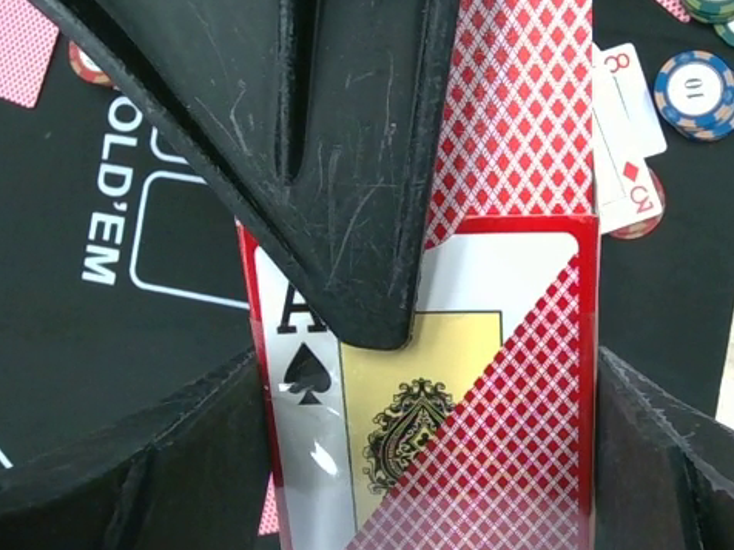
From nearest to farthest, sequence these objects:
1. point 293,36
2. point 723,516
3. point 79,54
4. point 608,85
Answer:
point 723,516, point 293,36, point 608,85, point 79,54

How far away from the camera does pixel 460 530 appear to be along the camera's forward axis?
4.91 inches

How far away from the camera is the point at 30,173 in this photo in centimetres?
44.5

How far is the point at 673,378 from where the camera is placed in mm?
336

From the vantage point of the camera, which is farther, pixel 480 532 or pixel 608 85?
pixel 608 85

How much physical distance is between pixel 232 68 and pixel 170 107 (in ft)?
0.036

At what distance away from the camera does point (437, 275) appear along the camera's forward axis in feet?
0.390

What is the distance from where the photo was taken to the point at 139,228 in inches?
16.69

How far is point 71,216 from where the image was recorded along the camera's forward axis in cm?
43.7

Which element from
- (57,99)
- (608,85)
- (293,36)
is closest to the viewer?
(293,36)

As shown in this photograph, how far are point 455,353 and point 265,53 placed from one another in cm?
6.0

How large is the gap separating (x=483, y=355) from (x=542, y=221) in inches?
1.04

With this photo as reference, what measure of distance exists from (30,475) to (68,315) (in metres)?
0.380

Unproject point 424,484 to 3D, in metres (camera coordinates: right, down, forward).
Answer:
(0.011, 0.039, 0.124)

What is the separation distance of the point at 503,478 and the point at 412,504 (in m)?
0.018

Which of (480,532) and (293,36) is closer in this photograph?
(293,36)

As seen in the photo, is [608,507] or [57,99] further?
[57,99]

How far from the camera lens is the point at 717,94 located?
31.3 cm

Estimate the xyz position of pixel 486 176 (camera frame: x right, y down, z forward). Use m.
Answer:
(0.021, -0.017, 0.113)

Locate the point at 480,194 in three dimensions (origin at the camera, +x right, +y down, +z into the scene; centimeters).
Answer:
(2.0, -1.4, 11.4)

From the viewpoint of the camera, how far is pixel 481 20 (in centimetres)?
10.8

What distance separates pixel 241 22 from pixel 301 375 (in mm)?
62

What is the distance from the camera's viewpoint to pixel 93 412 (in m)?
0.435
